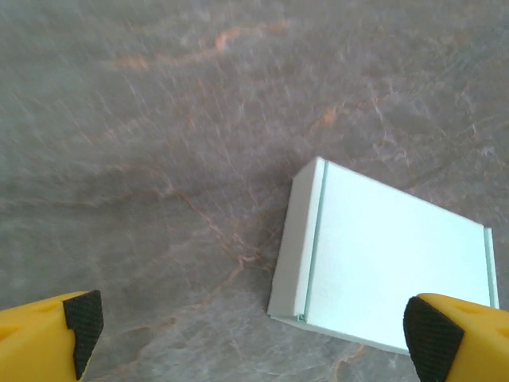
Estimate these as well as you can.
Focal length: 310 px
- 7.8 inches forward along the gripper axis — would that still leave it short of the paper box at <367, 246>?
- no
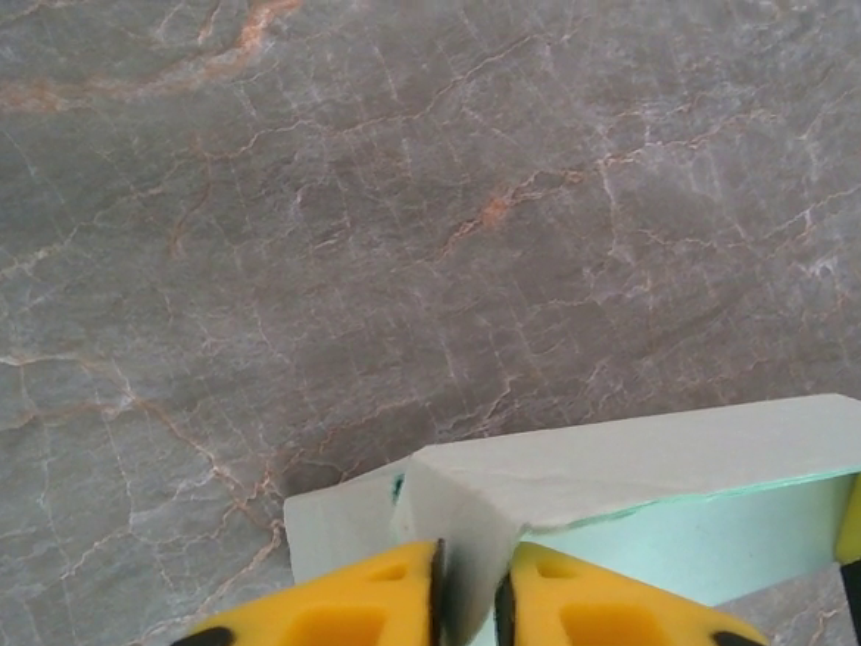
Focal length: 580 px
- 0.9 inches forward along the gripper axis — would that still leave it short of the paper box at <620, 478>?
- no
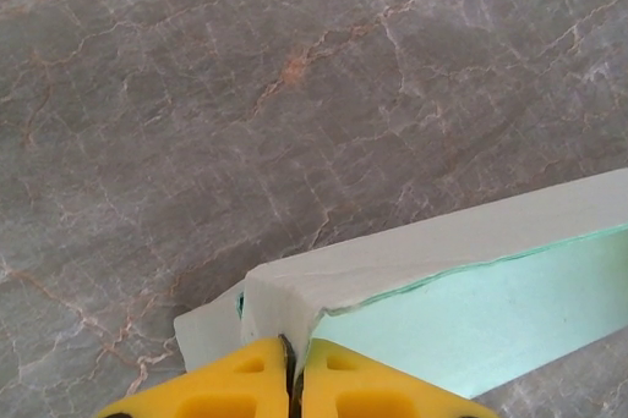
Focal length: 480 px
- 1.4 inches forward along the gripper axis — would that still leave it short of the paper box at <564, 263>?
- yes
